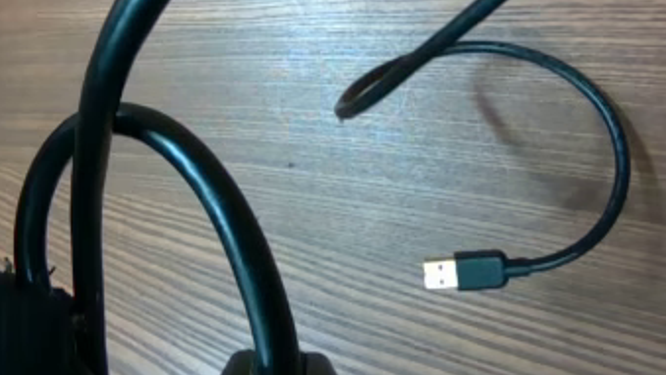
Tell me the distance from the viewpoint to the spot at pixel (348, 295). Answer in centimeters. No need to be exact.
roughly 34 centimeters
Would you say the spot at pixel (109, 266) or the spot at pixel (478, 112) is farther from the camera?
the spot at pixel (109, 266)
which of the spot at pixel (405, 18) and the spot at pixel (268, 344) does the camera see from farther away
the spot at pixel (405, 18)
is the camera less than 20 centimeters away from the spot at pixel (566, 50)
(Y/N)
N
